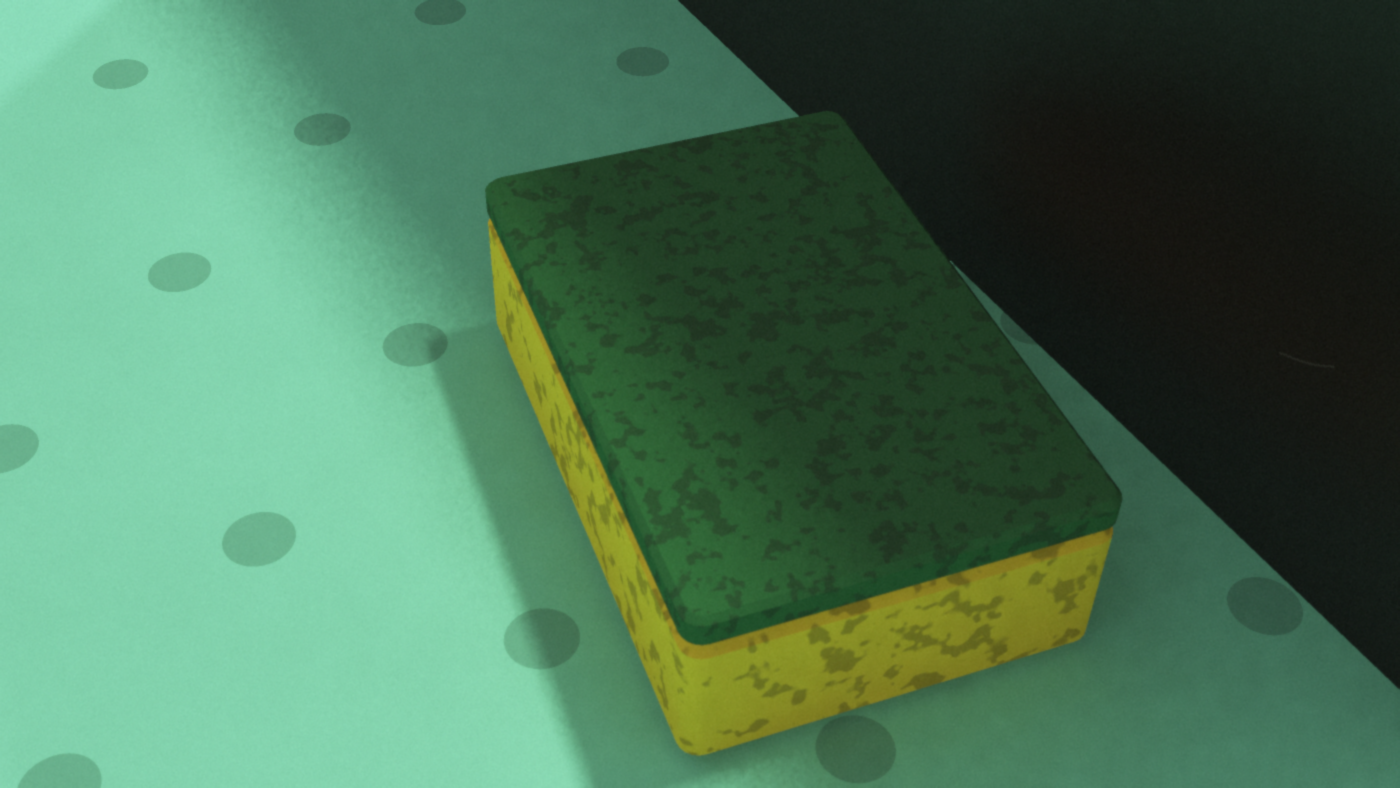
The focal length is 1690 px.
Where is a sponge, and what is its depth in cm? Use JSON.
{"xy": [790, 428], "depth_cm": 24.4}
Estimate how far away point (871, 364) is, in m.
0.255
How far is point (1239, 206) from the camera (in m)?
0.248
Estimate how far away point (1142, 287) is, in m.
0.274
